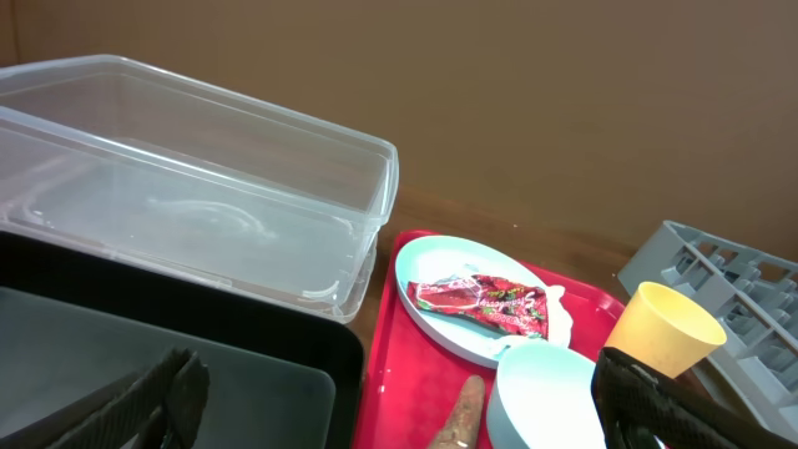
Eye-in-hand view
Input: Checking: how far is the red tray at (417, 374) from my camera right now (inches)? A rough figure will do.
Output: Roughly 12 inches.
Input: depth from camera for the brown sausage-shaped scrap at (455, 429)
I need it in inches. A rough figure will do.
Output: Roughly 10 inches.
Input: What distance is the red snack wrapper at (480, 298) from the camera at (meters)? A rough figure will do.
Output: Roughly 0.38 meters.
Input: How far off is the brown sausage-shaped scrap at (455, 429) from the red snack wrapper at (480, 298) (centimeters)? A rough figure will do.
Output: Roughly 14 centimeters.
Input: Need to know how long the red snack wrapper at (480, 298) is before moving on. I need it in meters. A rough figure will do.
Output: Roughly 0.13 meters.
